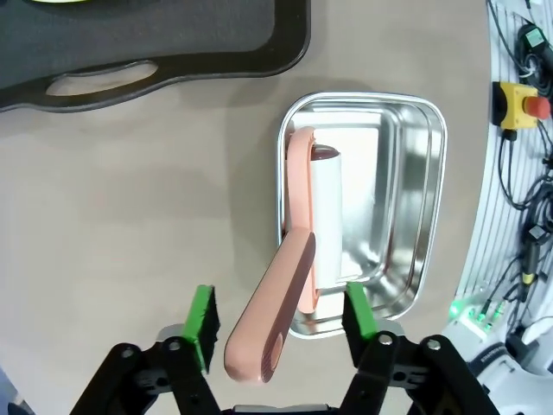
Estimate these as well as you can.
What is the distance between pixel (28, 228) and pixel (149, 65), measured point to point? In cm, please. 17.2 cm
For this image, determine the depth of pixel (384, 288). In cm, please. 28.2 cm
Along the viewing direction, how far away is pixel (28, 228)? In cm, please. 21.1 cm
What's the distance to pixel (230, 47) from the camera position? In cm, please. 20.0 cm
In three-dimensional space, how far apart are pixel (291, 241) and pixel (265, 117)? In cm, please. 10.2 cm
Farther one, pixel (291, 241) or pixel (369, 216)? pixel (369, 216)
Give me the range from the camera to pixel (265, 117). In cm, please. 22.8 cm
What distance is pixel (149, 65) from the camera at? In cm, please. 19.6 cm
